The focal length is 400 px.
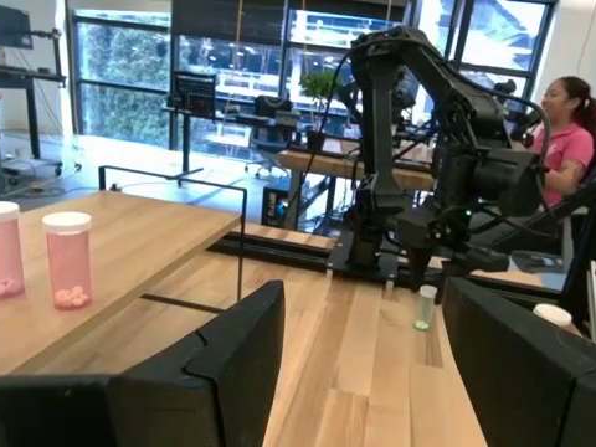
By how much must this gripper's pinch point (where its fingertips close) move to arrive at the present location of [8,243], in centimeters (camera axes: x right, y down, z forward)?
(-21.2, -0.6, 17.4)

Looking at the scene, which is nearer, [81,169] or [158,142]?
[81,169]

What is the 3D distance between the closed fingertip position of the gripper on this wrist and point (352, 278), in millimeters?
619

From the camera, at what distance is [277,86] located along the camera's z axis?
435.4 cm

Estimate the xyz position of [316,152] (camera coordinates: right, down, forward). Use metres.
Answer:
(0.101, -0.385, 2.177)

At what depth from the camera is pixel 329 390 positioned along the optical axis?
1.435 ft

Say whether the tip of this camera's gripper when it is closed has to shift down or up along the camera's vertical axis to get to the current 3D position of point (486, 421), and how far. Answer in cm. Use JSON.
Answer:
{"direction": "down", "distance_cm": 2.2}

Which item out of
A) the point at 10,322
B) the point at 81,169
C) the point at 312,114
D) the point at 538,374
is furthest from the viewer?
the point at 81,169

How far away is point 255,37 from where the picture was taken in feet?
13.98

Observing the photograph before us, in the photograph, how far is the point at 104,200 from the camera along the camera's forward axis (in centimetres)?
51.2

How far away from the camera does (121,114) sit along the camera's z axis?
4802 mm

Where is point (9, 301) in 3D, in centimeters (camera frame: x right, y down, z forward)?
(-19.4, 5.2, 28.3)

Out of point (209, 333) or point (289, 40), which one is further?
point (289, 40)

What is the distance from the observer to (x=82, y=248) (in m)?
0.27

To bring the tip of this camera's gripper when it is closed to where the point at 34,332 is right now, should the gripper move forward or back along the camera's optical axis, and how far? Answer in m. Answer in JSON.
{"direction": "forward", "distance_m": 0.144}

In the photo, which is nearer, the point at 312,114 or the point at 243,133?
the point at 312,114

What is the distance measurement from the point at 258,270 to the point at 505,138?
0.44m

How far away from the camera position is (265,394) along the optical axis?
0.09 m

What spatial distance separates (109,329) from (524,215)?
520mm

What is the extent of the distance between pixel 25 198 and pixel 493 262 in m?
3.72

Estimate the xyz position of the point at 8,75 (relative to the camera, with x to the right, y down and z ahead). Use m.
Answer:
(-2.406, -1.236, 3.511)

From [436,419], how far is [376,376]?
0.268 feet

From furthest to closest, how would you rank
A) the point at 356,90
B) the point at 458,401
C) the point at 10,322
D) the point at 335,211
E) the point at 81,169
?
the point at 81,169, the point at 335,211, the point at 356,90, the point at 458,401, the point at 10,322

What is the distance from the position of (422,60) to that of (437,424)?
0.47 metres

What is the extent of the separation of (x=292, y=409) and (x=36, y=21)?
470.5 centimetres

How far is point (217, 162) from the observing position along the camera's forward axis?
464.1cm

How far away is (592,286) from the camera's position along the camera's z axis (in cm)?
59.9
